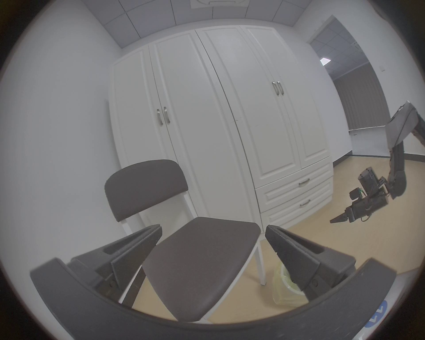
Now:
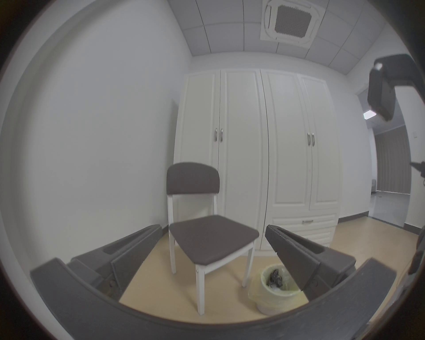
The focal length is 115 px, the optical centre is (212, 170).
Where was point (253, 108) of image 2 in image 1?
[198, 70]
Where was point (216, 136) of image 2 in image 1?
[160, 118]
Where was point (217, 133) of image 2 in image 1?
[160, 114]
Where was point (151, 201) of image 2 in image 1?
[121, 227]
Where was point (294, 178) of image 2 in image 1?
[274, 138]
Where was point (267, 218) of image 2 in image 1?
[259, 195]
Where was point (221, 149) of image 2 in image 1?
[172, 132]
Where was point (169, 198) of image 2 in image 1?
[122, 225]
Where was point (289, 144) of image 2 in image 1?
[255, 100]
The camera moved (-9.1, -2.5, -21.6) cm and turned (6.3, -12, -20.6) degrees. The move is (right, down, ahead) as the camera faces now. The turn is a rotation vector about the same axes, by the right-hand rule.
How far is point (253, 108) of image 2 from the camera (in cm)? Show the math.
In image 1: (198, 70)
Lens distortion: too large to triangulate
Estimated depth ≈ 86.8 cm
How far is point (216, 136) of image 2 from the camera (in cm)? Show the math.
In image 1: (160, 118)
Lens distortion: too large to triangulate
Estimated depth ≈ 92.1 cm
